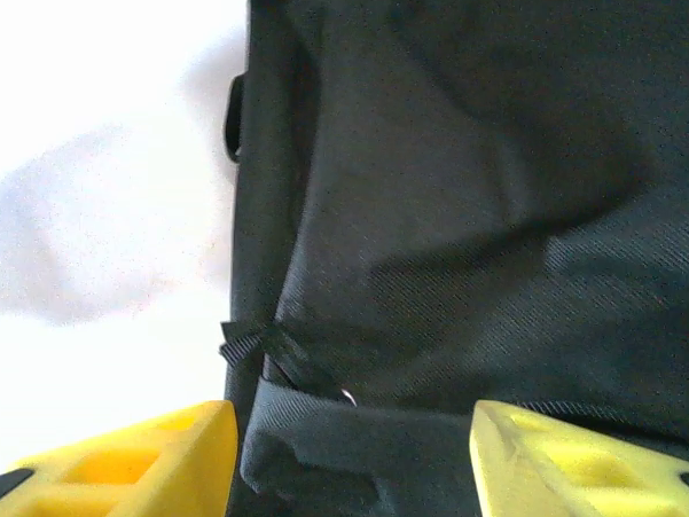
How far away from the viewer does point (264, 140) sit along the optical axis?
189mm

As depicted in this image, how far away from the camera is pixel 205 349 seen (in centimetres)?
23.9

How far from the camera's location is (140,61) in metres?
0.271

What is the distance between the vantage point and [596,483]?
71 millimetres

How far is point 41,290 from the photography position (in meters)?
0.263

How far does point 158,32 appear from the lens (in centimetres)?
27.2

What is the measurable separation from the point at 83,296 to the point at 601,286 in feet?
0.850

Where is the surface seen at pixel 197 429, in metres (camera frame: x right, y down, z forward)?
(-0.025, 0.029, 0.076)

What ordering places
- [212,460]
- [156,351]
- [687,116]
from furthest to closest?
[156,351] → [687,116] → [212,460]

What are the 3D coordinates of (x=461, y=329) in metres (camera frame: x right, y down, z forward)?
(0.038, 0.023, 0.147)

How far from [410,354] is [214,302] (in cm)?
13.1

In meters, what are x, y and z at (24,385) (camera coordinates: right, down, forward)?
(-0.184, 0.073, 0.257)

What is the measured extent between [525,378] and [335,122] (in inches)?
3.94

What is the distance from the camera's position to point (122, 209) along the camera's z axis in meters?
0.260

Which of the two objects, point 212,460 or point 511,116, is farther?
point 511,116

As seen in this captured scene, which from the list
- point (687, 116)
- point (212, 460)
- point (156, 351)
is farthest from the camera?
point (156, 351)

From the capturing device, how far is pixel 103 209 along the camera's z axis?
0.262 m

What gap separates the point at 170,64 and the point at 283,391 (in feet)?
0.708

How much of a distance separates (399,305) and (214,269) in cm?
13.2

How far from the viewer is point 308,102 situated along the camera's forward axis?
0.610 feet

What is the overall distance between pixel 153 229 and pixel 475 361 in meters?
0.192

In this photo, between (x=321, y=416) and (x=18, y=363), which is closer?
(x=321, y=416)

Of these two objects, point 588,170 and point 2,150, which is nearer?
point 588,170
